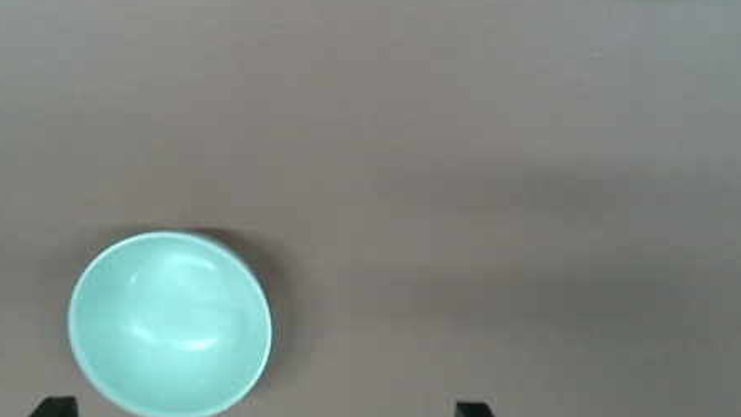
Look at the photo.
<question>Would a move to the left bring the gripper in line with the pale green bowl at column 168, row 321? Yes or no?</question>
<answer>Yes.</answer>
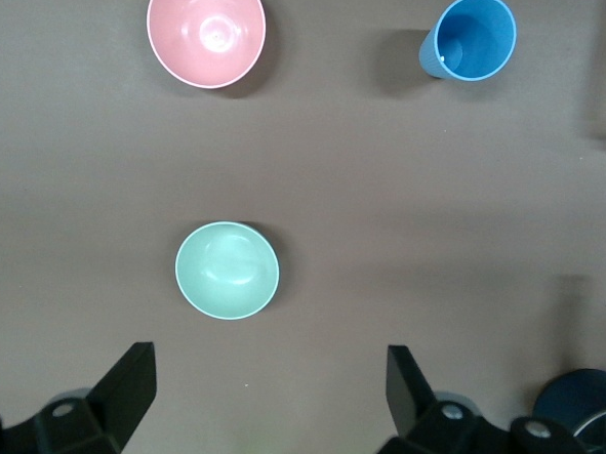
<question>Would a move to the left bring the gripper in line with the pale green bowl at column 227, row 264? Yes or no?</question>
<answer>Yes.</answer>
